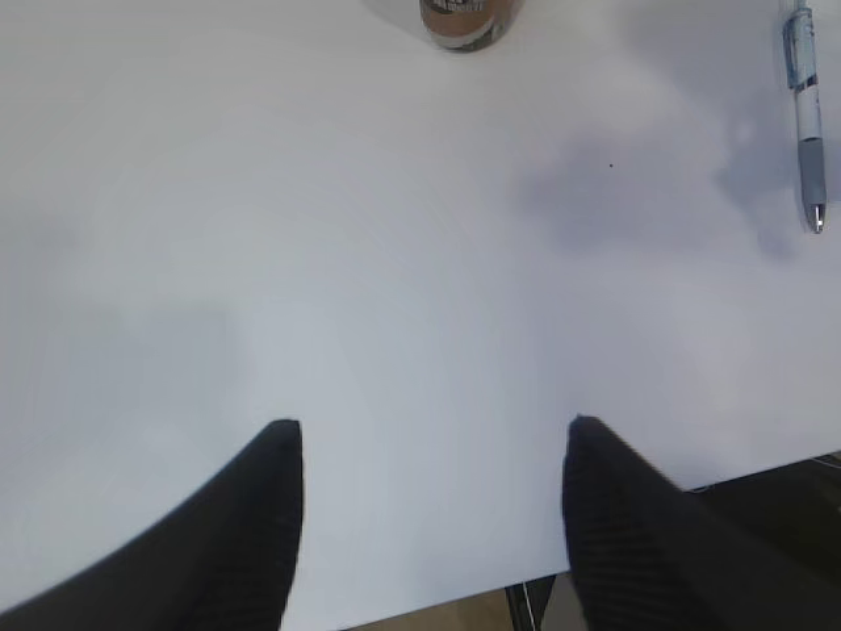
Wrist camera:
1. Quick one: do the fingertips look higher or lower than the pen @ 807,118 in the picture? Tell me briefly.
The fingertips are lower in the picture.
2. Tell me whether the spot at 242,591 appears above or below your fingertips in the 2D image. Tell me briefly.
In the 2D image, the spot at 242,591 is below the fingertips.
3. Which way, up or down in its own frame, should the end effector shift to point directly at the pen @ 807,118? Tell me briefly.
It's up in the gripper's frame.
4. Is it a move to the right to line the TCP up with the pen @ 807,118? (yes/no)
yes
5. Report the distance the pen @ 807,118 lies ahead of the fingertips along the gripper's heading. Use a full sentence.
In the gripper's forward direction, the gap from the tips to the pen @ 807,118 measures 0.295 metres.
